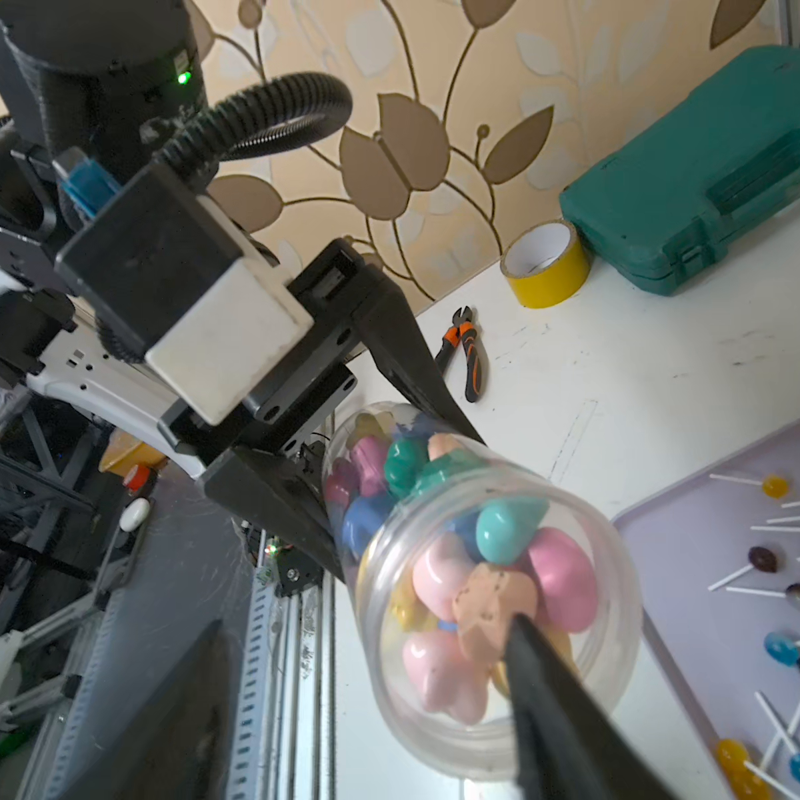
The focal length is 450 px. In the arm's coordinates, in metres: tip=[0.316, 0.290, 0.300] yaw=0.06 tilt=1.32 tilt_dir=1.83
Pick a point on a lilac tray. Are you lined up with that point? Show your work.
Lilac tray: pixel (690, 537)
Going straight down, the gripper lands at: (379, 657)
Offset right in the picture ≈ 0.076 m
Offset up in the picture ≈ 0.125 m
Picture right, in the arm's axes = (cos(yaw), sin(yaw)) = (cos(0.06), sin(0.06)) = (0.998, 0.060)
Picture up, in the arm's axes = (-sin(yaw), cos(yaw)) = (-0.060, 0.998)
Move = offset right × picture right + offset up × picture up = 0.076 × (0.998, 0.060) + 0.125 × (-0.060, 0.998) = (0.068, 0.129) m
Target = tip + move = (0.316, 0.290) + (0.068, 0.129) = (0.384, 0.419) m
Distance to move = √(0.068² + 0.129²) = 0.146 m
Lined up (within 0.02 m)? 0.146 ≥ 0.02, so no
